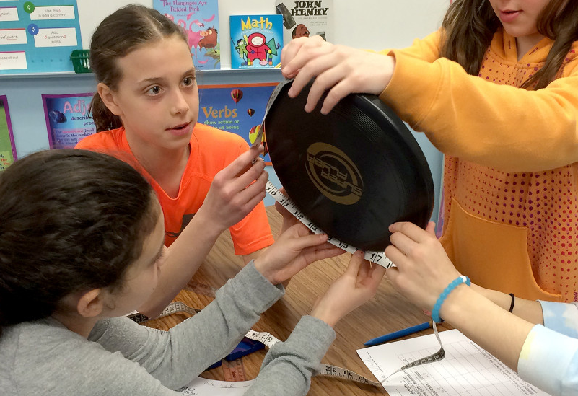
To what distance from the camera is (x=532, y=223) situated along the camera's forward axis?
108cm

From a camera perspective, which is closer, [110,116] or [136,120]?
[136,120]

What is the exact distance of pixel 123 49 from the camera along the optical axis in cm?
139

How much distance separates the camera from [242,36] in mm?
2382

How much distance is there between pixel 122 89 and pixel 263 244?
546 millimetres

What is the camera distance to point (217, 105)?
2.54 meters

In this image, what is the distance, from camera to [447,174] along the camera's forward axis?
123cm

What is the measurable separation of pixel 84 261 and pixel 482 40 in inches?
34.7

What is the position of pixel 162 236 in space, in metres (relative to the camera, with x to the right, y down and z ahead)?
(-0.20, 0.06, 0.87)

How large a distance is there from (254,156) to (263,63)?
1.46m

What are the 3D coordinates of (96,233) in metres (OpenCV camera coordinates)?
(-0.26, 0.05, 0.74)

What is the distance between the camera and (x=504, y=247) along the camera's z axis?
1122 mm

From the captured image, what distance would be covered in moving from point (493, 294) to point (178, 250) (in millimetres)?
669

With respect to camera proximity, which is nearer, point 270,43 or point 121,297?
point 121,297

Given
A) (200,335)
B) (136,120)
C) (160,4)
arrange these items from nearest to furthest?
1. (200,335)
2. (136,120)
3. (160,4)

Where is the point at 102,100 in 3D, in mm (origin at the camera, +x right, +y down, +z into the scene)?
(-521, -273, 1542)

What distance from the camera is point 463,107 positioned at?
73cm

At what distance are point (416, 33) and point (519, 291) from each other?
5.49ft

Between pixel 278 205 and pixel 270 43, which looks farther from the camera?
pixel 270 43

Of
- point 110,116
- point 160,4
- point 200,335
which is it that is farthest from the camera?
point 160,4

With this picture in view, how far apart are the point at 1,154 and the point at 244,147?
4.80 ft

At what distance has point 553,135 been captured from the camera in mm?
757

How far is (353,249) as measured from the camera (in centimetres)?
99
